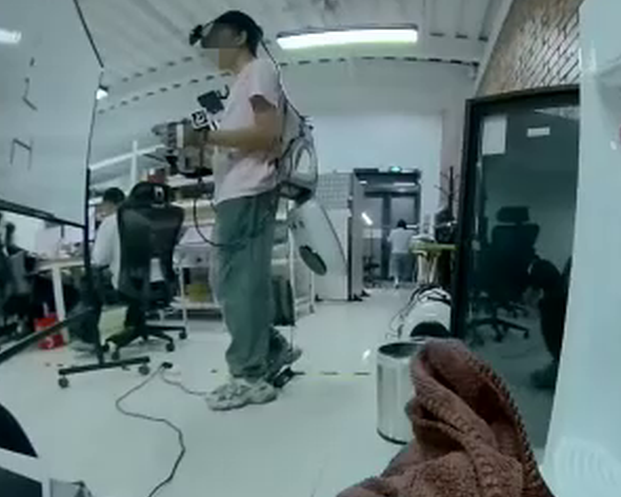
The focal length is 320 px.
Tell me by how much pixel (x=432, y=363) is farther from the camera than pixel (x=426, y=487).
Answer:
~4.0 cm.
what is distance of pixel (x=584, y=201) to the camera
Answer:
~18.0 cm.
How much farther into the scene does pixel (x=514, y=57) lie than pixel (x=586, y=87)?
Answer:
~152.2 cm.
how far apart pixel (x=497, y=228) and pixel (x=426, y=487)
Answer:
~78.2 cm.
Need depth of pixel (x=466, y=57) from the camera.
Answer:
~304.6 cm.
